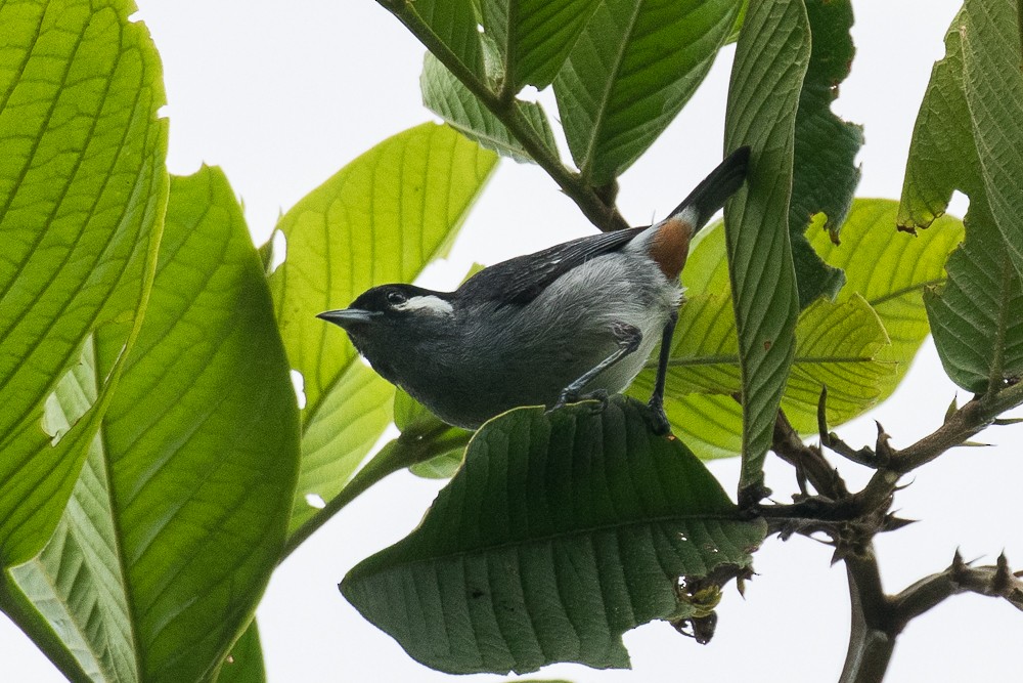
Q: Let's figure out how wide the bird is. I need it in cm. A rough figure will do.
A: About 4 cm.
